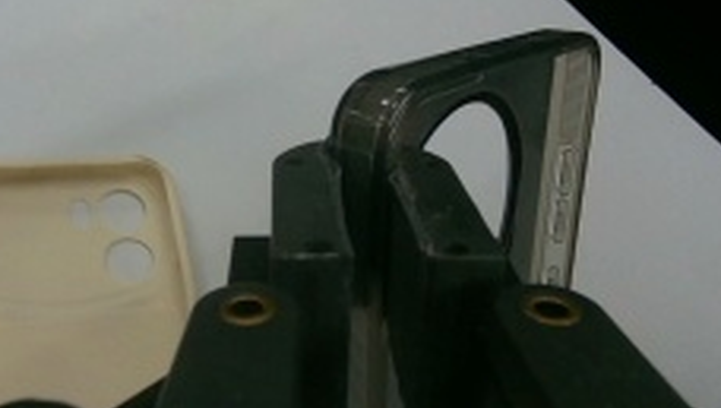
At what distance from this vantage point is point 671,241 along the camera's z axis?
37.7 cm

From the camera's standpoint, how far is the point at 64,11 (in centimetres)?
29.5

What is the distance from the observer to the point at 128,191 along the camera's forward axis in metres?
0.261

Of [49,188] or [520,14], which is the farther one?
[520,14]

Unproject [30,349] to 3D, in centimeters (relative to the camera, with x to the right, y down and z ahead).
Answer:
(-10.8, 4.7, 21.8)

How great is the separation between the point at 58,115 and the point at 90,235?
56 millimetres

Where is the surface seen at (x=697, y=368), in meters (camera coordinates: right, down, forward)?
(0.155, 0.076, 0.339)

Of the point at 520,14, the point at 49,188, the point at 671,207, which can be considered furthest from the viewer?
the point at 520,14

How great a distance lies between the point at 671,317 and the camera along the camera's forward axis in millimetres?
349

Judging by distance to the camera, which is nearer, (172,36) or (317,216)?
(317,216)

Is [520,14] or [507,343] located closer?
[507,343]

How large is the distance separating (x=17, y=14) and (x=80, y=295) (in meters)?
0.136

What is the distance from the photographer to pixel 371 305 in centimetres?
10.0

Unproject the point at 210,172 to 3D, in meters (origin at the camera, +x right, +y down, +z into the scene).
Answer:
(-0.063, -0.013, 0.283)

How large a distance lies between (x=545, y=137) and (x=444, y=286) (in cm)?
7.9

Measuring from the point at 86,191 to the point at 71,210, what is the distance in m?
0.010

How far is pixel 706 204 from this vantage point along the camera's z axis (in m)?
0.405

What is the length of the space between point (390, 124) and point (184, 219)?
186mm

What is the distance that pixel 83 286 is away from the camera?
23.6 centimetres

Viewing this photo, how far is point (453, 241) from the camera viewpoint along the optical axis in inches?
3.19

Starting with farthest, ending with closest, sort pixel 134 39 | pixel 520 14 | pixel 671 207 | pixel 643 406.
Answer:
pixel 520 14 → pixel 671 207 → pixel 134 39 → pixel 643 406

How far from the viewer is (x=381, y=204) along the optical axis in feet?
0.326

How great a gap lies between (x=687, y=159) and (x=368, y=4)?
21.0cm
